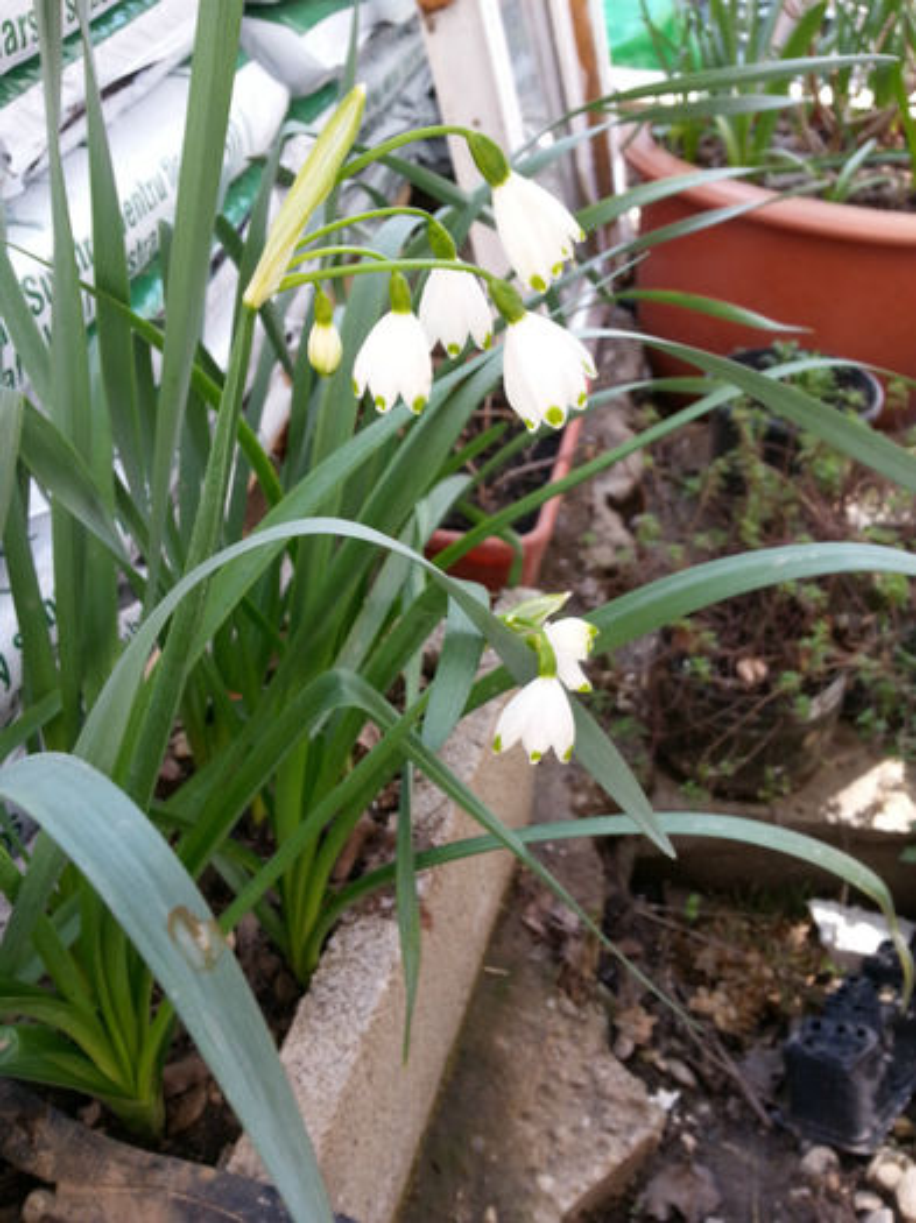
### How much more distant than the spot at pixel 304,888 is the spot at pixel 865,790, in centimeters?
About 23.4 centimetres.

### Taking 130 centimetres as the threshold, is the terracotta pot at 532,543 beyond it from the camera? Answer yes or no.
No.

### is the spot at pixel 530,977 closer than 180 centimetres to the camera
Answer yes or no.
Yes.

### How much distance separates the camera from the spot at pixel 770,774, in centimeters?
Close to 96.4 centimetres.

